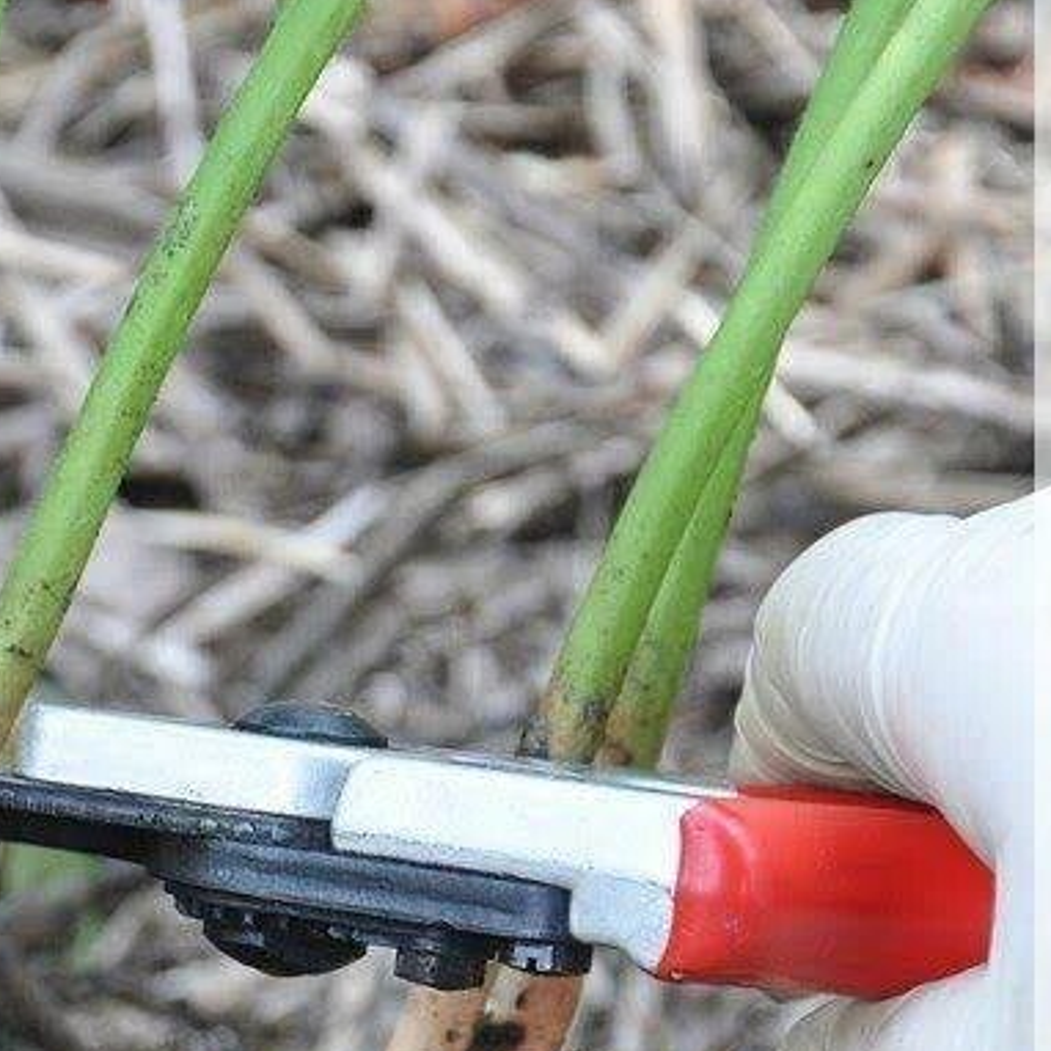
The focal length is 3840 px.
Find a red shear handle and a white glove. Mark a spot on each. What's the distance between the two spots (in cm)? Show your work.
Red shear handle: pixel (824, 895), depth: about 34.3 cm
White glove: pixel (939, 738), depth: about 34.2 cm
Gap across the image: about 1.7 cm
Depth gap = 34.3 - 34.2 = 0.1 cm
Distance = sqrt(gap across the image^2 + depth gap^2) = sqrt(1.7^2 + 0.1^2) = 1.7 cm
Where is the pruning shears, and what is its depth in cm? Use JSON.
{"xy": [460, 848], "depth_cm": 33.4}
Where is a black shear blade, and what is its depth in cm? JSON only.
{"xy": [12, 802], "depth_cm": 34.4}
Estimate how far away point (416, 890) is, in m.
0.336
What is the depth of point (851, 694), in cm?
35.6
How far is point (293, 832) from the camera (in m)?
0.339
